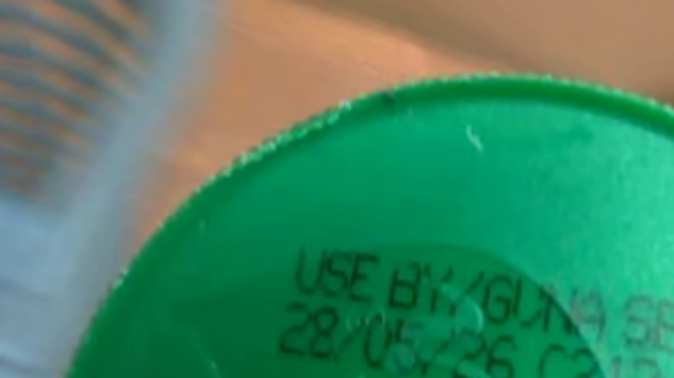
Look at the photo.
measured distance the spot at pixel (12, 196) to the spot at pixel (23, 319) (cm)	29
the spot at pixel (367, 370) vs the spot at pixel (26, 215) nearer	spot at pixel (367, 370)
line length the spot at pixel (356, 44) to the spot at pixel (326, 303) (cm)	56
